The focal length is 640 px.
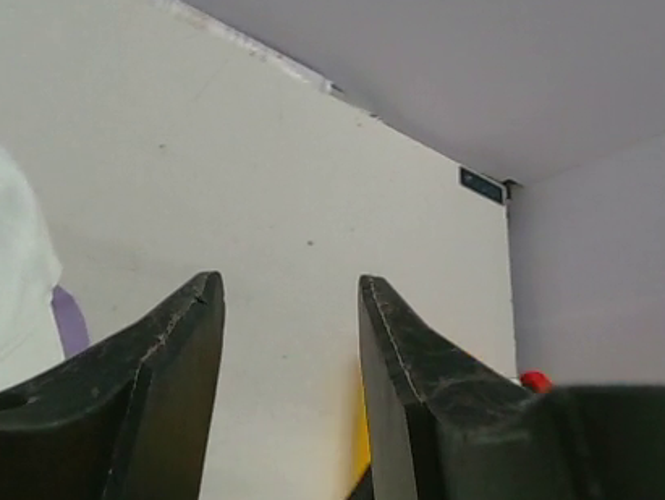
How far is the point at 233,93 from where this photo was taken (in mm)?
747

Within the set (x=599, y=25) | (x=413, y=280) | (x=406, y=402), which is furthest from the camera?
(x=413, y=280)

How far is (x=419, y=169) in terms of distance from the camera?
932 mm

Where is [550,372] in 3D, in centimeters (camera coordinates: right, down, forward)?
(32.3, 18.1, 95.9)

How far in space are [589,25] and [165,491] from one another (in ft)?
2.552

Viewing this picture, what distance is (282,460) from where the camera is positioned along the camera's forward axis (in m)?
0.661

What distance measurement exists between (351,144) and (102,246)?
1.253ft

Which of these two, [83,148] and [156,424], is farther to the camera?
[83,148]

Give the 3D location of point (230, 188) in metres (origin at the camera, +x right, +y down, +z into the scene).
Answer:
(-0.114, -0.069, 0.708)

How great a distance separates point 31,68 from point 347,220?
401 millimetres

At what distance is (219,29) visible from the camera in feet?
2.488

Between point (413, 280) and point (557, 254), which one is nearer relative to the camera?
point (413, 280)

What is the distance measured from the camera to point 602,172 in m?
0.990

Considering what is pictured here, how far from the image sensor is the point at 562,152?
992 mm

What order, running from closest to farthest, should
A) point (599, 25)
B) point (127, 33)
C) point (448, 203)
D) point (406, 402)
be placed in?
point (406, 402) < point (127, 33) < point (599, 25) < point (448, 203)

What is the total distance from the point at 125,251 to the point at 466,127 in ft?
1.825

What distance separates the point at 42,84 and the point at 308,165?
32.2 centimetres

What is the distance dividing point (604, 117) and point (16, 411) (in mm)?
955

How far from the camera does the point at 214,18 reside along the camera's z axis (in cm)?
76.2

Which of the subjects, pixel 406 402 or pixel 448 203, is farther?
pixel 448 203

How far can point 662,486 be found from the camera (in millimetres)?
32

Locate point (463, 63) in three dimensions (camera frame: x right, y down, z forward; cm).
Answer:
(17.0, -24.2, 81.7)

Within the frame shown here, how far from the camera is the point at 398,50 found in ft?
2.631
